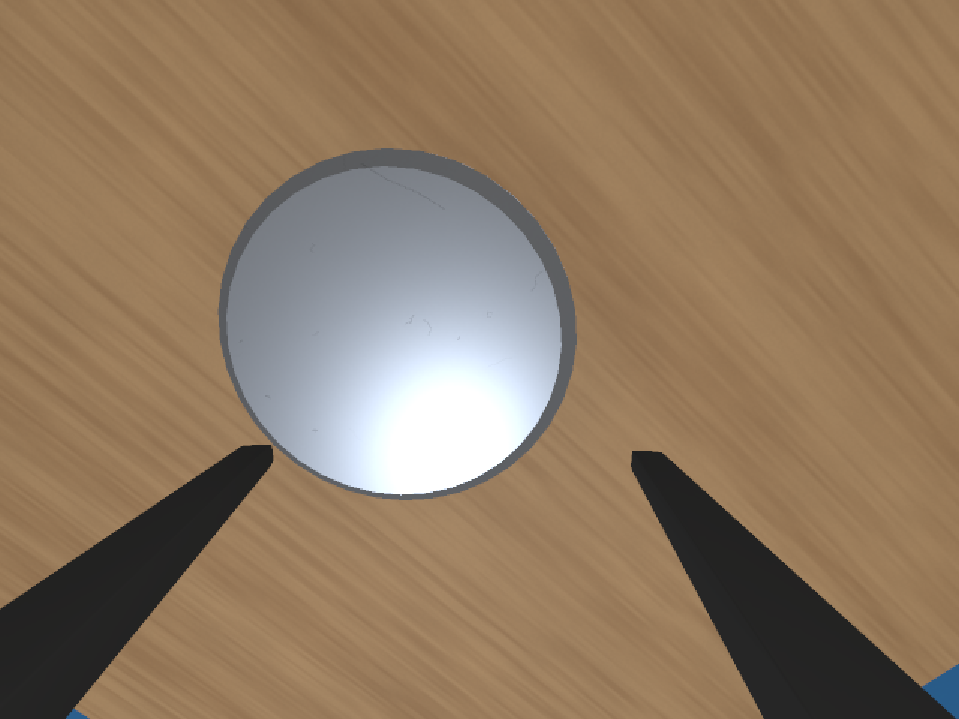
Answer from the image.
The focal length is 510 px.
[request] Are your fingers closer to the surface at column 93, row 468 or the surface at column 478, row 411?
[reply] closer: the surface at column 478, row 411
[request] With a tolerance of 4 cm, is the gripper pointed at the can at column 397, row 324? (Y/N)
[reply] Y
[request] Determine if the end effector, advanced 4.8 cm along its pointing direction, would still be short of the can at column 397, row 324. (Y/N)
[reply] N
